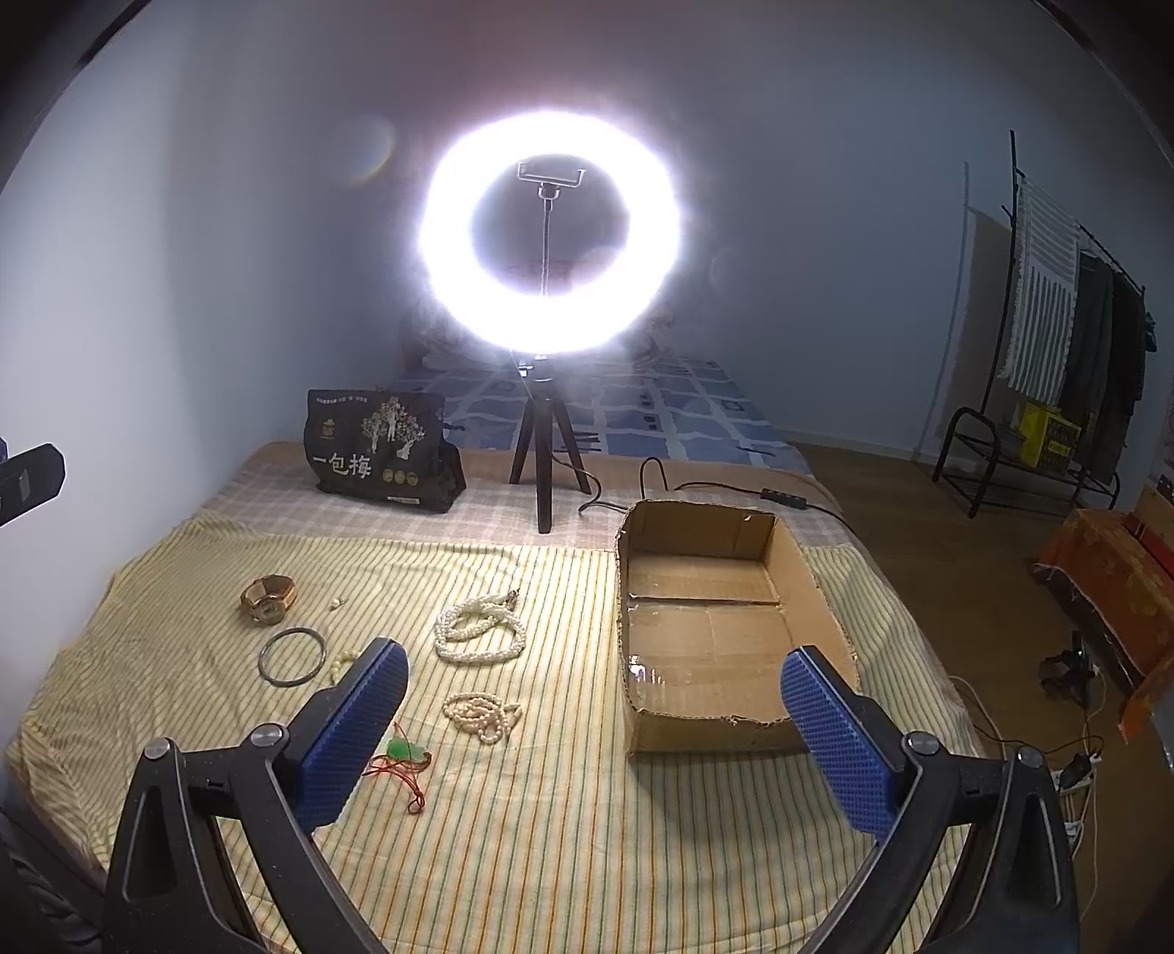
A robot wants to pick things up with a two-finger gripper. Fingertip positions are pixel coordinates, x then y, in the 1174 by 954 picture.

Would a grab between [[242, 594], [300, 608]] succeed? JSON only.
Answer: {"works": true}

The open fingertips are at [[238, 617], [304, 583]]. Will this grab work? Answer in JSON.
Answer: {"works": true}

